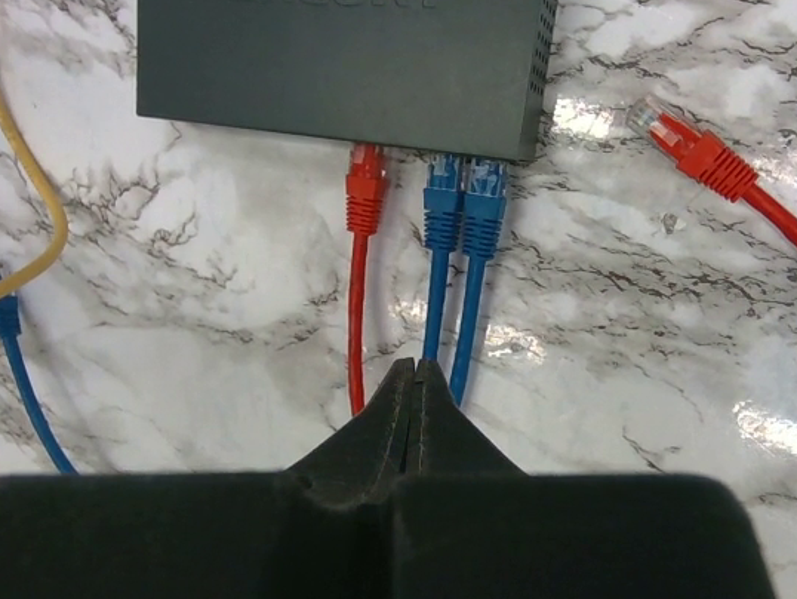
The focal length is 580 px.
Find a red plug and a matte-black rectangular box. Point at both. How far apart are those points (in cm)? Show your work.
Red plug: at (701, 154), depth ≈ 17.6 cm
Matte-black rectangular box: at (382, 42), depth ≈ 19.0 cm
Gap across the image ≈ 10.6 cm
Depth gap = 19.0 - 17.6 = 1.4 cm
Distance = √(gap across the image² + depth gap²) = √(10.6² + 1.4²) = 10.7 cm
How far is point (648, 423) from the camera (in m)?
0.208
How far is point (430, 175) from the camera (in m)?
0.202
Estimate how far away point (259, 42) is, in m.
0.206
